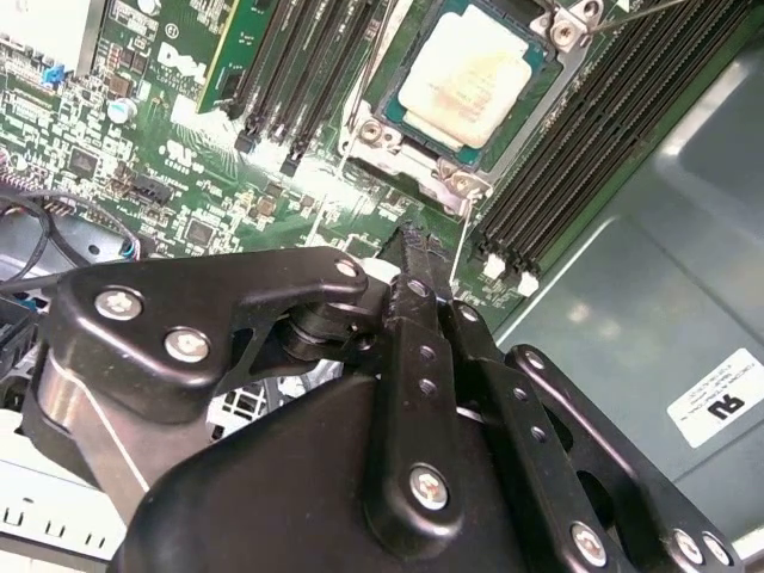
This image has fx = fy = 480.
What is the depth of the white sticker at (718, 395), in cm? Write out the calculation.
Actual size ≈ 1.4 cm
Edges: (704, 378), (737, 418)
Size in pixels = sqrt((737 - 704)^2 + (418 - 378)^2) = 52 px
Depth = focal length * actual size / size in pixels = 480 * 1.4 / 52 = 12.9 cm
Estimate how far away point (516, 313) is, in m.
0.254
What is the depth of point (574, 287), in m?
0.223
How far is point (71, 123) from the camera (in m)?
0.204
